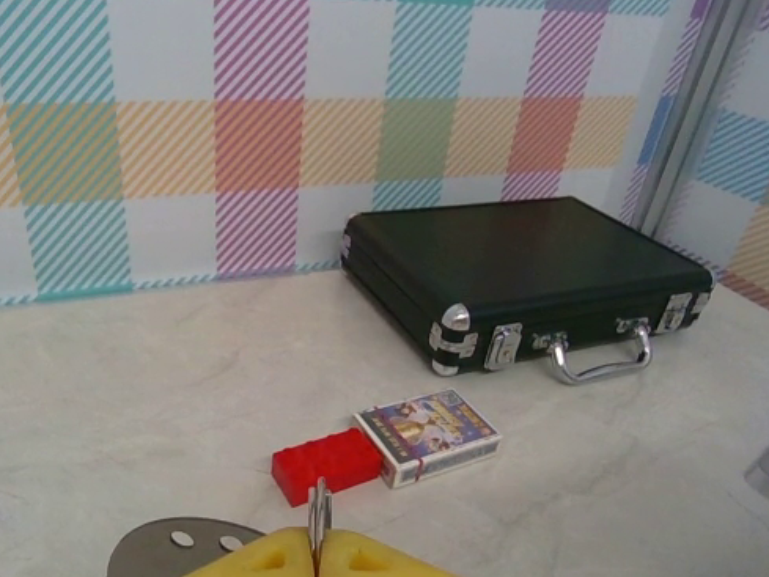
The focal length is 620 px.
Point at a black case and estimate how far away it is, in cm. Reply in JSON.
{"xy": [486, 283], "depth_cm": 50.8}
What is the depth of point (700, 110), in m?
0.756
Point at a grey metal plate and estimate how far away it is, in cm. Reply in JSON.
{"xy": [148, 560], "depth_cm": 33.6}
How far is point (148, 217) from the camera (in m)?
0.592
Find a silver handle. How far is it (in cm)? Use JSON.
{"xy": [612, 370], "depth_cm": 52.1}
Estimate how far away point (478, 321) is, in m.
0.473
